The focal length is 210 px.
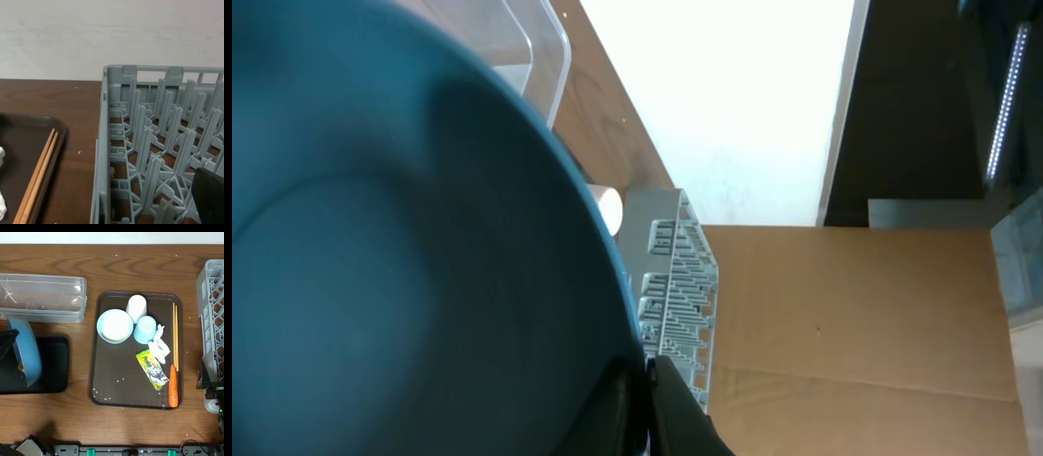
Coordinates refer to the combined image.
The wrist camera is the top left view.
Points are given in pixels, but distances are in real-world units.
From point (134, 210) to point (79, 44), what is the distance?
437 millimetres

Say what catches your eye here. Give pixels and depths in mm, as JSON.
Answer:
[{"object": "rack wall", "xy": [104, 156], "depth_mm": 200}, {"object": "chopsticks", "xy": [40, 175], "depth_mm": 284}]

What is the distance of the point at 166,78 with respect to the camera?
1.372 ft

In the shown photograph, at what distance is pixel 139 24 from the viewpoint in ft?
1.756

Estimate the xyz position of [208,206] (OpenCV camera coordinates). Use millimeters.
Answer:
(39, 38, 90)

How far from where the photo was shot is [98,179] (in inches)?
6.92

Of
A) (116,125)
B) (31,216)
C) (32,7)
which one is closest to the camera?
(31,216)

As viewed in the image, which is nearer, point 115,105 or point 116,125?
point 116,125

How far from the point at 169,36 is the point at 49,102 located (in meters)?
0.348

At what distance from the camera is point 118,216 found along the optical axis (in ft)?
0.825

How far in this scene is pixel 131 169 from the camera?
308 mm

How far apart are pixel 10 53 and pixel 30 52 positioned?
5.6cm

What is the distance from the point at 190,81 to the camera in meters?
0.404

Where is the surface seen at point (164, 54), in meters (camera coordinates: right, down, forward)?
(0.139, -0.152, 0.577)

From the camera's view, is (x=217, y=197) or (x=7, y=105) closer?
(x=217, y=197)

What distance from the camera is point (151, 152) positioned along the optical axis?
351 mm

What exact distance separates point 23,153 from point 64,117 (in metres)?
0.126

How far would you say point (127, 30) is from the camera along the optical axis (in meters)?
0.540
